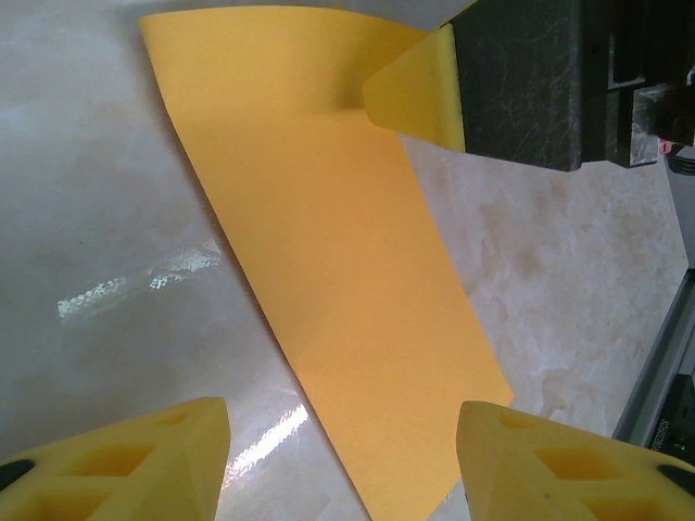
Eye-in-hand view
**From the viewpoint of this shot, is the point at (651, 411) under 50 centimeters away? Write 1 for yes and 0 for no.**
1

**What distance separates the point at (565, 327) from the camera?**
26.6 centimeters.

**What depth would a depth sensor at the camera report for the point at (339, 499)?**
14.6 centimeters.

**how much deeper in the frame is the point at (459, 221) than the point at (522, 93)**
9.9 centimeters.

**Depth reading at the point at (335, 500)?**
14.5 centimeters.

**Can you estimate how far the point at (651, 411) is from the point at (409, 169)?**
31.7 centimeters.

